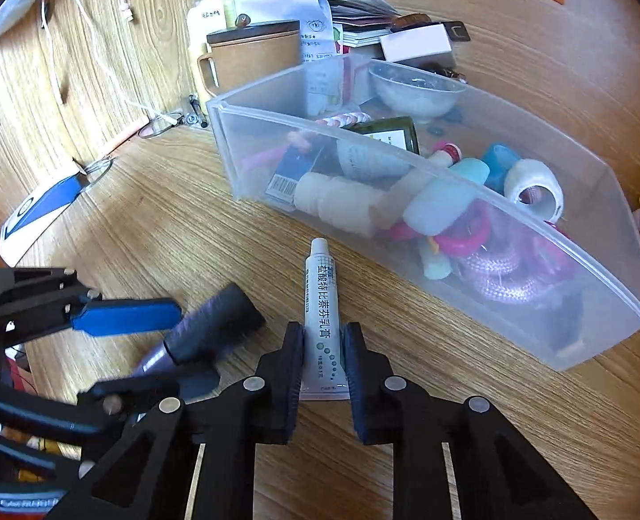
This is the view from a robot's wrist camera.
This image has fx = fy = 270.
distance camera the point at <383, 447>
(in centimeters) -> 9.5 cm
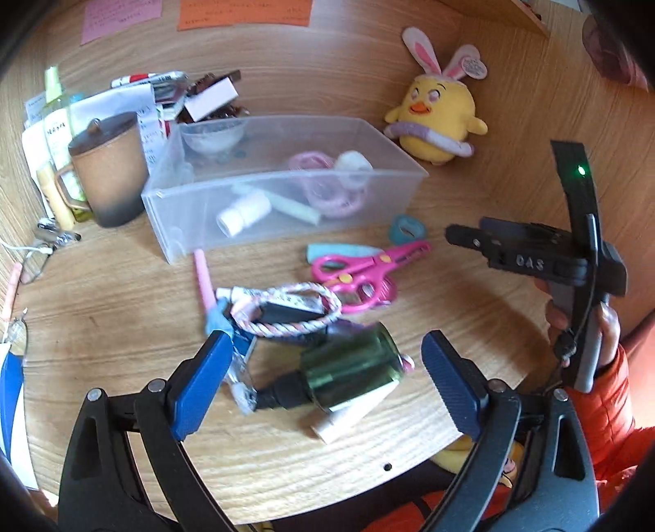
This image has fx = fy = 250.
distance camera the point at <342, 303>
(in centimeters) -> 18.5 cm
